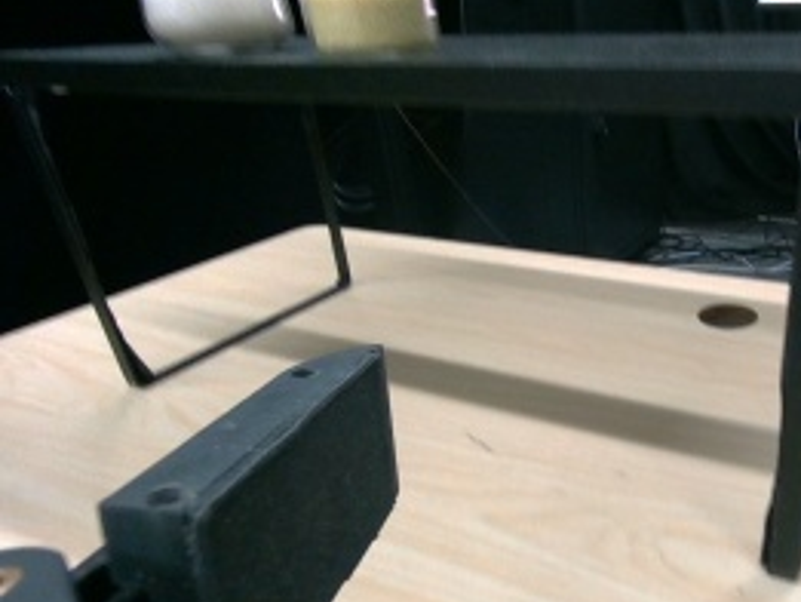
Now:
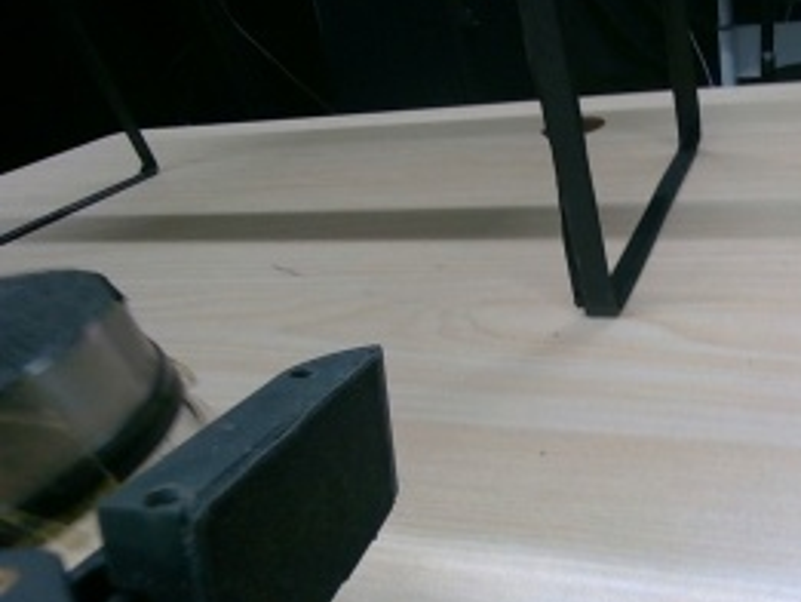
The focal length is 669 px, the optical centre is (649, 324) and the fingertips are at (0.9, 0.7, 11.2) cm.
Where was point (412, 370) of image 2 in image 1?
[610, 601]
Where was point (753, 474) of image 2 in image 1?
out of view
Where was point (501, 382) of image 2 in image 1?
out of view
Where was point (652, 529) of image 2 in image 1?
out of view
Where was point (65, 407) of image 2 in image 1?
out of view
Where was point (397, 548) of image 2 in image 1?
out of view
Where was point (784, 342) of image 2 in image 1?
out of view
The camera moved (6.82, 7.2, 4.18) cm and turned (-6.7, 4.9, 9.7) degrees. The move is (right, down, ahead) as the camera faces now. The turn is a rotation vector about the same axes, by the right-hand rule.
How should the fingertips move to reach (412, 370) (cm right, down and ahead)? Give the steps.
Match in image 1: (610, 601)
Lens distortion: small
Corrected for the turn = (610, 601) rotated by (6.7, -4.9, -9.7) degrees = (594, 522)
Disparity in x = 594 - 412 = 182 px
Pixels from centre = 594 - 649 = -55 px
Depth = (focal length * move right - pixels from centre * move ahead) / disparity = (669 * 6.82 - (-55) * 4.18) / 182 = (4562.58 - (-229.9)) / 182 = 4792.48 / 182 = 26.3 cm
Right of the camera = (x - centre x) * depth / focal length = (412 - 649) * 26.3 / 669 = -9.3 cm
Down from the camera = (y - centre y) * depth / focal length = (370 - 324) * 26.3 / 669 = 1.8 cm
From the fingertips = (right, down, depth) - fingertips = (-9.3, 1.8, 26.3) - (0.9, 0.7, 11.2) = (-10.2, 1.1, 15.1) cm
Is that point where the fingertips would close? no
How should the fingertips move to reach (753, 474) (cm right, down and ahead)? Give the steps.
Match in image 1: out of view, so can't triangulate
Estimated depth ~ 19.4 cm
Right of the camera = (x - centre x) * depth / focal length = (753 - 649) * 19.4 / 669 = 3.0 cm
Down from the camera = (y - centre y) * depth / focal length = (474 - 324) * 19.4 / 669 = 4.3 cm
From the fingertips = (right, down, depth) - fingertips = (3.0, 4.3, 19.4) - (0.9, 0.7, 11.2) = (2.1, 3.6, 8.2) cm
Is that point where the fingertips would close? no
